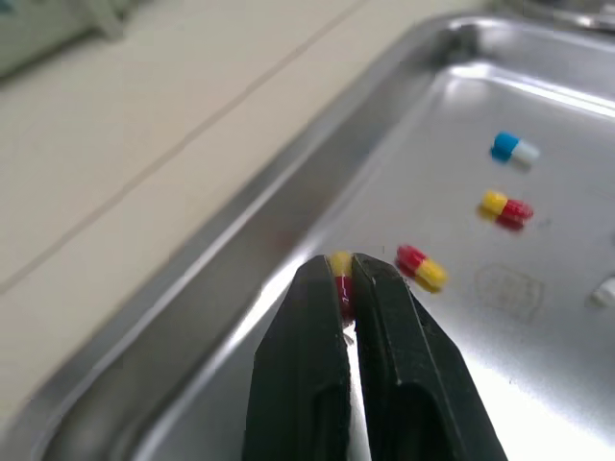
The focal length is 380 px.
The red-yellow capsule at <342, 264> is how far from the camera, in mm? 105 millimeters
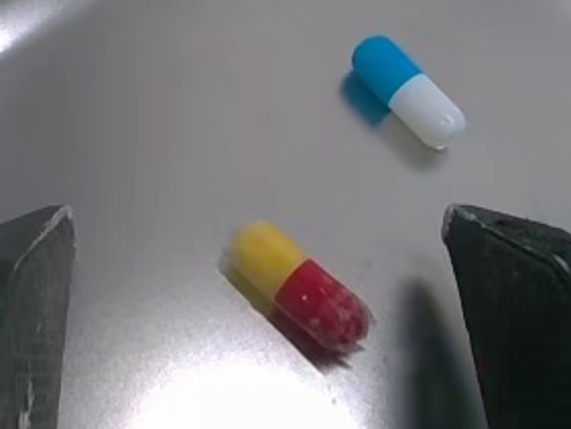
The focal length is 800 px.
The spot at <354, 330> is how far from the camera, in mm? 97 millimeters
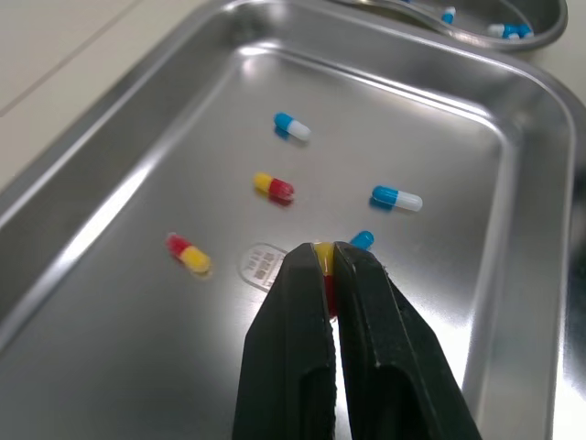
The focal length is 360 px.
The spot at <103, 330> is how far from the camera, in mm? 136 millimeters
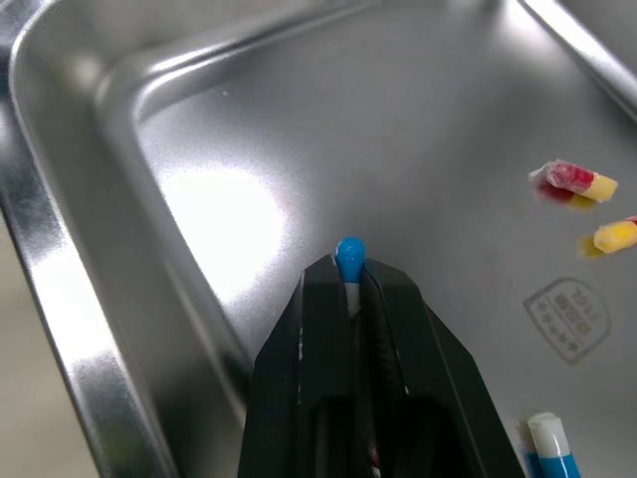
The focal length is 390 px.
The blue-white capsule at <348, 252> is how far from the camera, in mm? 106 millimeters
